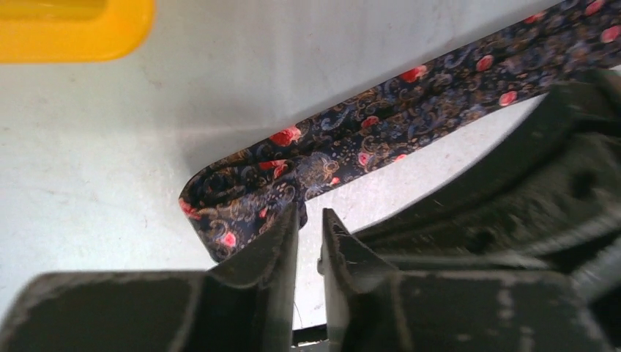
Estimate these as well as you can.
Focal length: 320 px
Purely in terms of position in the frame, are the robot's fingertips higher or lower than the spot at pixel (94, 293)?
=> higher
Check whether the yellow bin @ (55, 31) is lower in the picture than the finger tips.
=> no
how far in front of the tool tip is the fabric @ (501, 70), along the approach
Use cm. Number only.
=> 10.6
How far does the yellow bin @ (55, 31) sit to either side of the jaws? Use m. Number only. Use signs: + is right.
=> -0.072
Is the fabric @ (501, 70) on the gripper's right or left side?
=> right
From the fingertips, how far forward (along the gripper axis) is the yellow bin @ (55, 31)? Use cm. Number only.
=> 0.9
